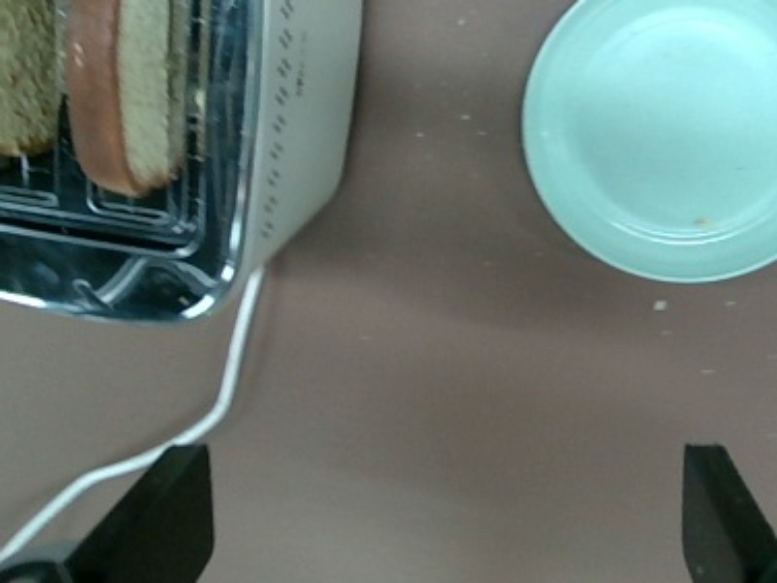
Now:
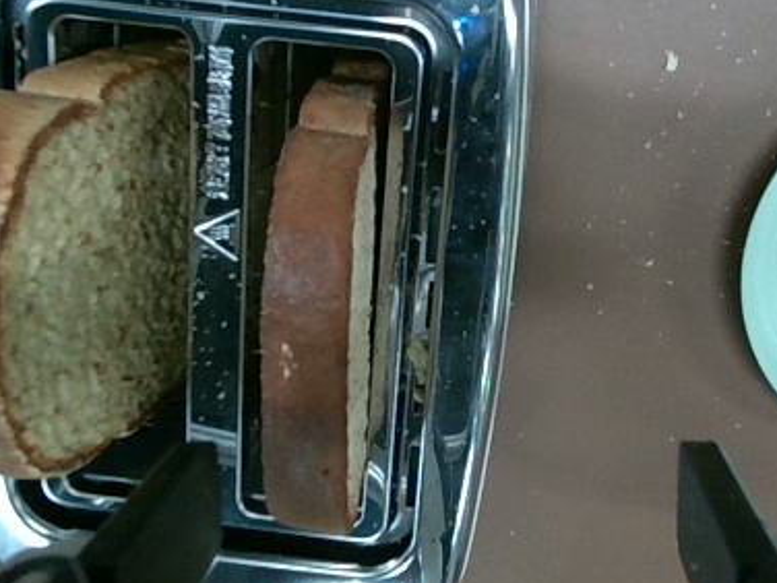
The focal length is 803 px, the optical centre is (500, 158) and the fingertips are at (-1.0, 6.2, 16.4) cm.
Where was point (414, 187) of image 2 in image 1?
out of view
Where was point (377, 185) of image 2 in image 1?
out of view
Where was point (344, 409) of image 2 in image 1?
[116, 92]
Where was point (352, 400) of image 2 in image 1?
[129, 97]
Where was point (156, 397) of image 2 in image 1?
[43, 139]
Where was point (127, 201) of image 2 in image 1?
out of view
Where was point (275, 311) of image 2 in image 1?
[73, 26]
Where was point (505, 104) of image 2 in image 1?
out of view
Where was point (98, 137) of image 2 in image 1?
out of view
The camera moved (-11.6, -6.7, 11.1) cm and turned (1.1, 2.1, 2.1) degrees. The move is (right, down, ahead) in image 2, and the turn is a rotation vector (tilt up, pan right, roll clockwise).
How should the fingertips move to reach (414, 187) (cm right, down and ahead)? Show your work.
In image 1: out of view, so can't triangulate
Depth by eye ≈ 20.6 cm
Right of the camera = (x − centre x) × depth / focal length = (414 − 500) × 20.6 / 803 = -2.2 cm
Down from the camera = (y − centre y) × depth / focal length = (187 − 158) × 20.6 / 803 = 0.7 cm
From the fingertips = (right, down, depth) − fingertips = (-2.2, 0.7, 20.6) − (-1.0, 6.2, 16.4) = (-1.2, -5.5, 4.2) cm
Is that point where the fingertips would close? no
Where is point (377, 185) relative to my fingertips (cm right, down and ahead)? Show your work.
In image 1: out of view, so can't triangulate
Depth by eye ≈ 20.2 cm
Right of the camera = (x − centre x) × depth / focal length = (377 − 500) × 20.2 / 803 = -3.1 cm
Down from the camera = (y − centre y) × depth / focal length = (185 − 158) × 20.2 / 803 = 0.7 cm
From the fingertips = (right, down, depth) − fingertips = (-3.1, 0.7, 20.2) − (-1.0, 6.2, 16.4) = (-2.1, -5.5, 3.8) cm
Is that point where the fingertips would close? no
